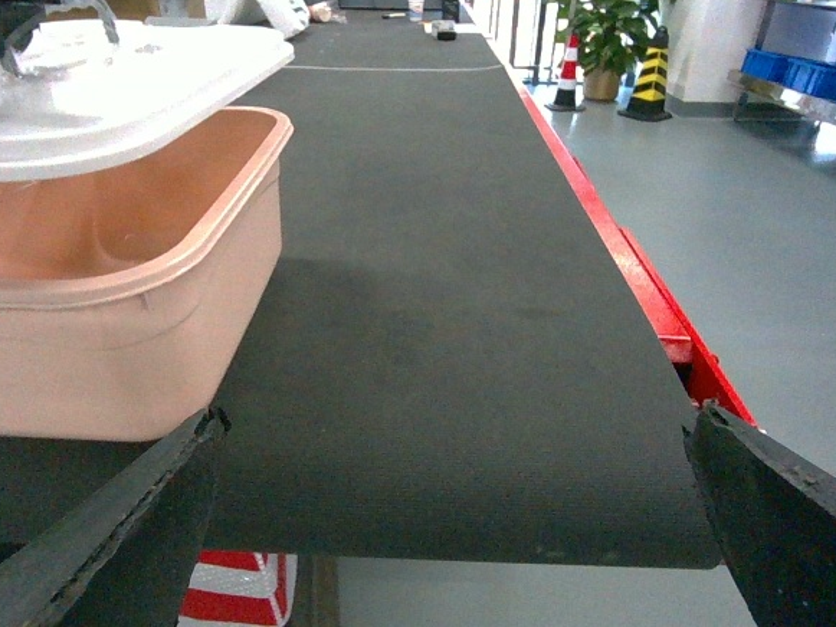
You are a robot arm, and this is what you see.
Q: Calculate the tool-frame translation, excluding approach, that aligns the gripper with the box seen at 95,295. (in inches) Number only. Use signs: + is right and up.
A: (-6.4, -2.8)
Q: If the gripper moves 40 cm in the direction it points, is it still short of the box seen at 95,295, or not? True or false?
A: false
